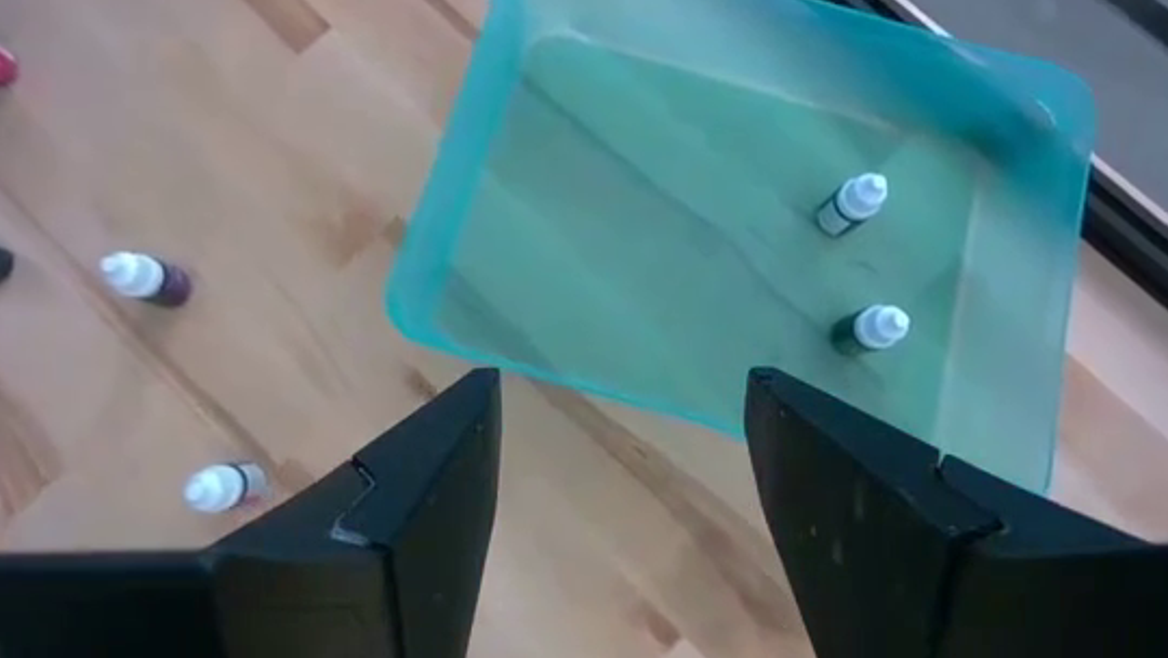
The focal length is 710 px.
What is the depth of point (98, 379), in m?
0.312
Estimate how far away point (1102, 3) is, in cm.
137.2
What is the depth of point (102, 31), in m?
0.349
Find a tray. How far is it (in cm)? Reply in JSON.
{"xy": [531, 291], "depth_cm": 32.9}
